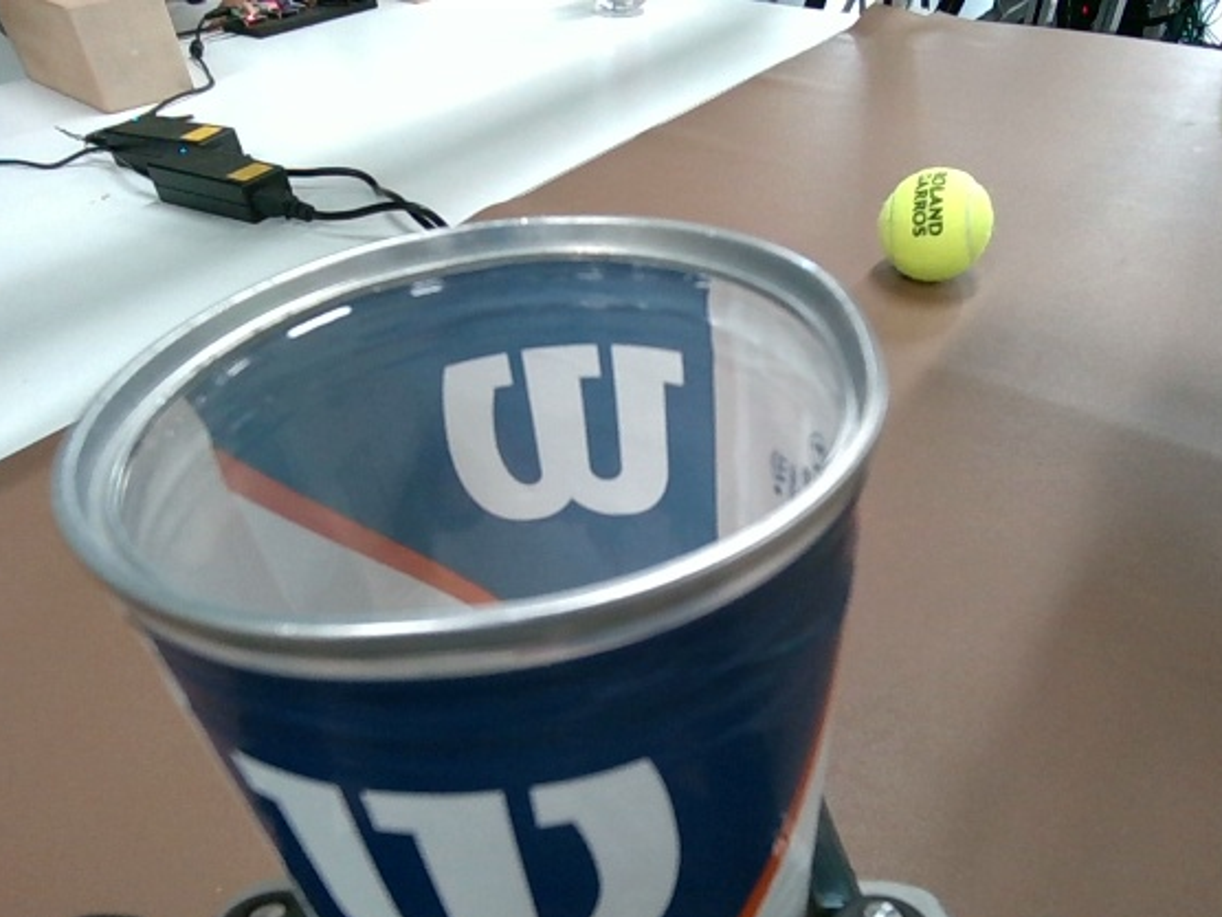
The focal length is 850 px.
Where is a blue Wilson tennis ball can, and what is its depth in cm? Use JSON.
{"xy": [469, 517], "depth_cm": 14.4}
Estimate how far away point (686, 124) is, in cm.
76.7
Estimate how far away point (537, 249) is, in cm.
13.1
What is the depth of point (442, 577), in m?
0.15
